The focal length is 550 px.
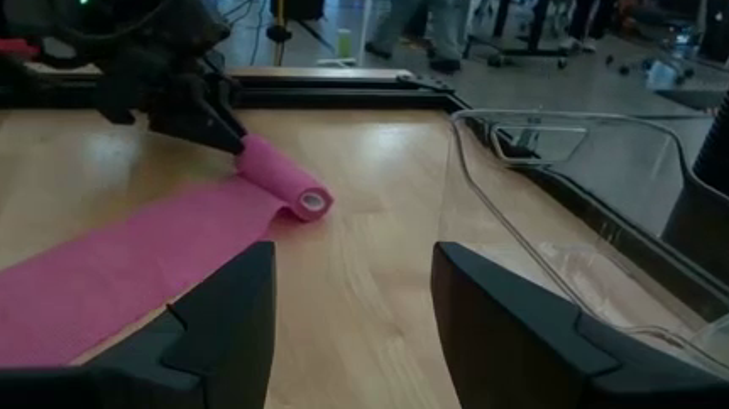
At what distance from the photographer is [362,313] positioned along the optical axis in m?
0.351

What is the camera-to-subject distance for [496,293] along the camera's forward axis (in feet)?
0.275

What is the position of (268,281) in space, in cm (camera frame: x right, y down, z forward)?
(-1.6, 1.2, 8.9)

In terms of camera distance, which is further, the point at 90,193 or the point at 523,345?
the point at 90,193

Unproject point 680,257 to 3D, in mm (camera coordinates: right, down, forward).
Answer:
(223, 37, 418)

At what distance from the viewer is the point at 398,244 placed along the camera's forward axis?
1.397 ft

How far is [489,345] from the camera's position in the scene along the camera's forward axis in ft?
0.276

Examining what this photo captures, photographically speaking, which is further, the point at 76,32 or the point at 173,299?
the point at 76,32

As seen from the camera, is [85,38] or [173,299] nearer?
[173,299]

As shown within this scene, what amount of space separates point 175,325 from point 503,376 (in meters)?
0.045

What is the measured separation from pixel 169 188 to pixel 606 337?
427 millimetres

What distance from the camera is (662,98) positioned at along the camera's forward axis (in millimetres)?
4050

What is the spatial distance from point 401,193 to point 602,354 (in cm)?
43.5

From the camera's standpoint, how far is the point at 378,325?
34.3 centimetres

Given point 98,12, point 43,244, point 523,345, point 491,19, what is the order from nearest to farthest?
point 523,345 < point 43,244 < point 98,12 < point 491,19

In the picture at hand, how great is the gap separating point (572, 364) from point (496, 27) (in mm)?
4940

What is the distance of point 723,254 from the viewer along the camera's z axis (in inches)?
17.01

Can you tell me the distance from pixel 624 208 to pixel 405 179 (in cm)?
18.5

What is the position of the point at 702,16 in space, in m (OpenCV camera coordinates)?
(2.615, -1.473, 4.465)

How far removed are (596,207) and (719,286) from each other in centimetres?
11.4

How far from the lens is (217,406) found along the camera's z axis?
6.3cm

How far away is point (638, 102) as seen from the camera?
12.819 feet

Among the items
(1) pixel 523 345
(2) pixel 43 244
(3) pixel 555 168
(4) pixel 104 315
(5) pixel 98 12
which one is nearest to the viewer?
(1) pixel 523 345
